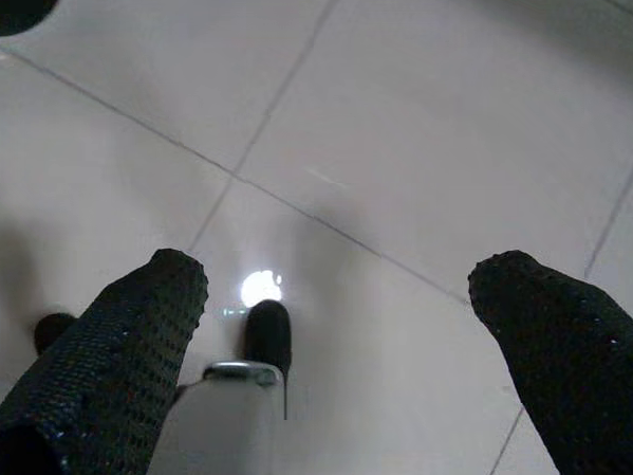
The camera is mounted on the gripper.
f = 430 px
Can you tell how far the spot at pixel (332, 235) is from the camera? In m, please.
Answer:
Roughly 0.620 metres.
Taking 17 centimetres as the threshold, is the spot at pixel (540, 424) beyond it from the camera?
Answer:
No.
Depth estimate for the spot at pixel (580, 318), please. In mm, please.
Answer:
Roughly 71 millimetres.
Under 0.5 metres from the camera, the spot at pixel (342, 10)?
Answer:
No.
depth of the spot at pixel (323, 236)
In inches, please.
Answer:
Roughly 24.4 inches.
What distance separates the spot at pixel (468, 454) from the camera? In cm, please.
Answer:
Roughly 61.7 centimetres.
